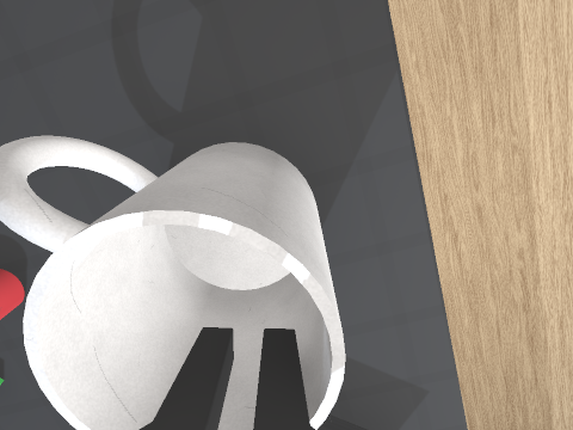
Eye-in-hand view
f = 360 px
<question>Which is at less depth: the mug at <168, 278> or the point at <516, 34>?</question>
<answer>the mug at <168, 278></answer>
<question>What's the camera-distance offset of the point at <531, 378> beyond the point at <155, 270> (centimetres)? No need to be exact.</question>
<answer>99 centimetres</answer>
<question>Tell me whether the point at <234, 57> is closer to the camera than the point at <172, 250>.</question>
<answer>yep</answer>
